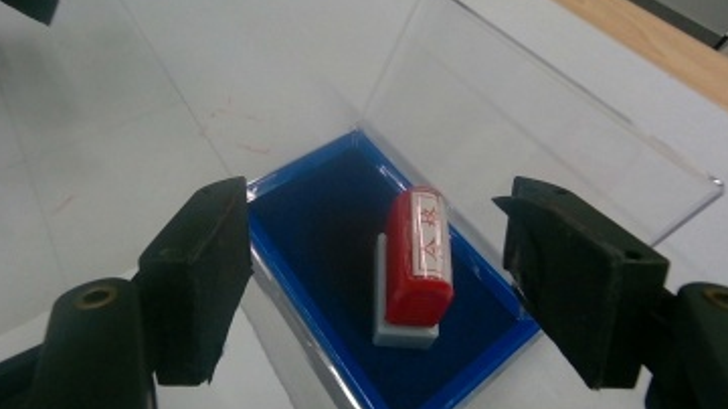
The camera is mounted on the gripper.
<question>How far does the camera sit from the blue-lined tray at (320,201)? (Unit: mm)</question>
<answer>approximately 216 mm</answer>
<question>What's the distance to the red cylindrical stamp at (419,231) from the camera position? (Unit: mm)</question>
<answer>approximately 149 mm</answer>
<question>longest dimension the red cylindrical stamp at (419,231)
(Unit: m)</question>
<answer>approximately 0.05 m</answer>
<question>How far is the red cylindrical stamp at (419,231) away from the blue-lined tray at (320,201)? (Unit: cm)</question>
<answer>approximately 8 cm</answer>
